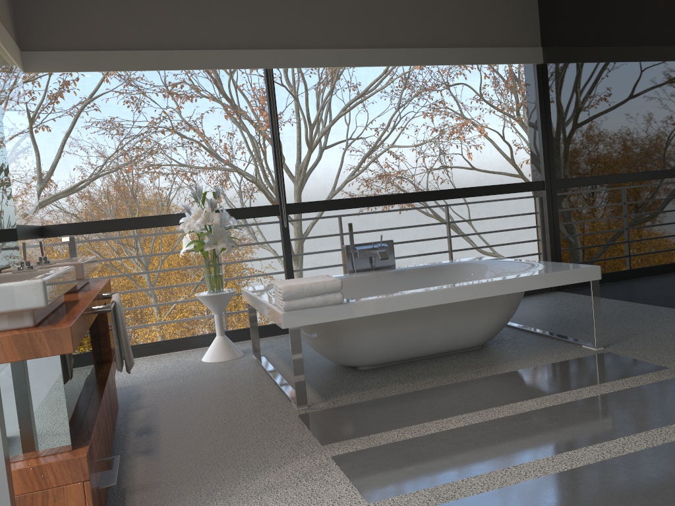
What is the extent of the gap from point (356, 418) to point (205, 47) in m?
3.20

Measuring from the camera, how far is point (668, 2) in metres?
4.19

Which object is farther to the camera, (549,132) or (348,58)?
(549,132)

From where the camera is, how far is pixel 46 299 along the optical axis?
178 cm

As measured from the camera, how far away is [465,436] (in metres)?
2.41

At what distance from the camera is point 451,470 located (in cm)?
212

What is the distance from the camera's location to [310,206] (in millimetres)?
4905

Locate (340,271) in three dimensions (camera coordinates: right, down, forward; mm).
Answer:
(33, 273, 6471)

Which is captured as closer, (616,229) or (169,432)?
(169,432)

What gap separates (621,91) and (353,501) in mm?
4084

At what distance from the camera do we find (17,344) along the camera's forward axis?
5.66 ft

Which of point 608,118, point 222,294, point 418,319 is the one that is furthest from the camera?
point 608,118

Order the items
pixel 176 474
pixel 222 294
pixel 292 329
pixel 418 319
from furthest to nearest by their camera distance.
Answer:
pixel 222 294
pixel 418 319
pixel 292 329
pixel 176 474

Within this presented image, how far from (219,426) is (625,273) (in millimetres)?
3644

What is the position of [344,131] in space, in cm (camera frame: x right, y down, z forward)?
(8, -133, 674)

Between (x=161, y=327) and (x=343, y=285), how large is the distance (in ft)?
106

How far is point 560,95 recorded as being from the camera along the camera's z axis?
17.5 ft

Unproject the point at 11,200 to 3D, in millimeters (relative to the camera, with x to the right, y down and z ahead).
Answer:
(-1848, -264, 3313)

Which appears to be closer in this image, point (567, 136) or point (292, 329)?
point (292, 329)

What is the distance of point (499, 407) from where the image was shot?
271 cm

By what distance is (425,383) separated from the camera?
10.4ft

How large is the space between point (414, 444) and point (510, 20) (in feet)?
14.4

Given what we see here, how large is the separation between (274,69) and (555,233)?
11.8 feet
